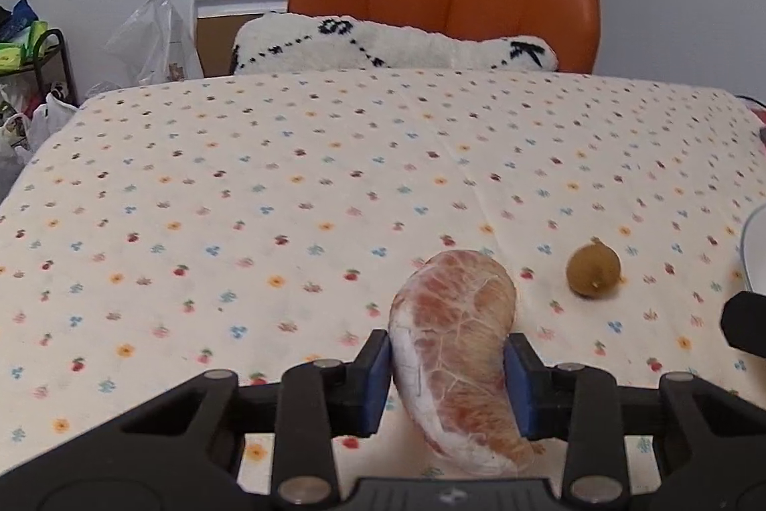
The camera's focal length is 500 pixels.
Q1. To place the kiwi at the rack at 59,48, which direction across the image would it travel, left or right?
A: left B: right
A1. A

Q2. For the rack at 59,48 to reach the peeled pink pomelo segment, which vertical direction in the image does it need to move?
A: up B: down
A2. B

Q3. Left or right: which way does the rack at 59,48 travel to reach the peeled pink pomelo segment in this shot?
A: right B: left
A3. A

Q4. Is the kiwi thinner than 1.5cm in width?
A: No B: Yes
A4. A

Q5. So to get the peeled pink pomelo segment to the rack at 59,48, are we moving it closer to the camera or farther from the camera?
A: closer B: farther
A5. B

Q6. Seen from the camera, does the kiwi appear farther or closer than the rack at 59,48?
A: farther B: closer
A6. B

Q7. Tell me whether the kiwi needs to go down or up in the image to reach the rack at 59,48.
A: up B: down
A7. A

